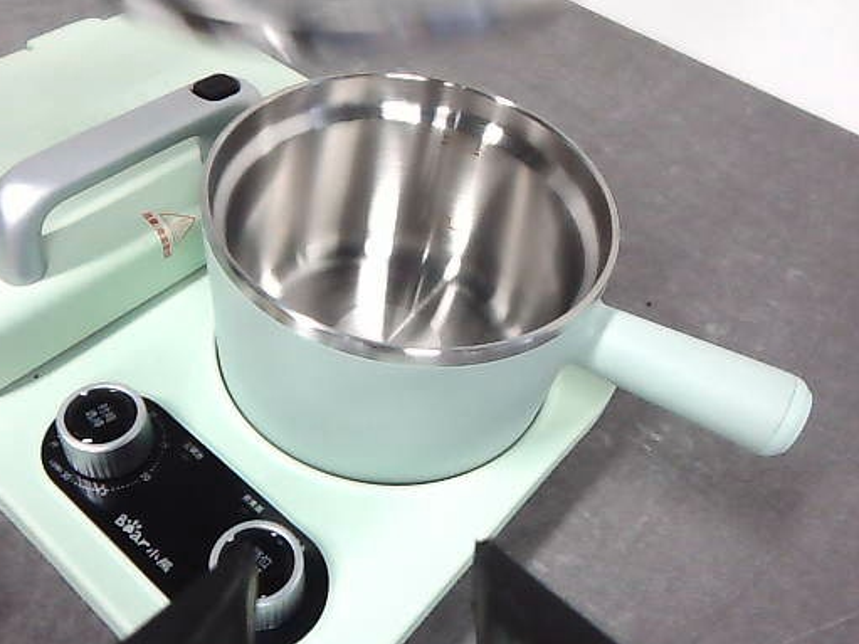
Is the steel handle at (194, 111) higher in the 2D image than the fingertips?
Yes.
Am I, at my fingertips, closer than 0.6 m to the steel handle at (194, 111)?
Yes.
